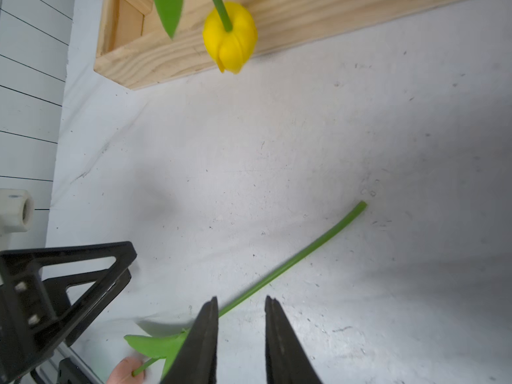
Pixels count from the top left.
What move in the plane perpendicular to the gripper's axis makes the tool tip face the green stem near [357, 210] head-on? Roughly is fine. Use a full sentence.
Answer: The alignment correction needed for the green stem near [357, 210] in the end effector's frame is 8 cm right and 1 cm up.
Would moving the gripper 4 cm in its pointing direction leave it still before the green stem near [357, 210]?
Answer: Yes.
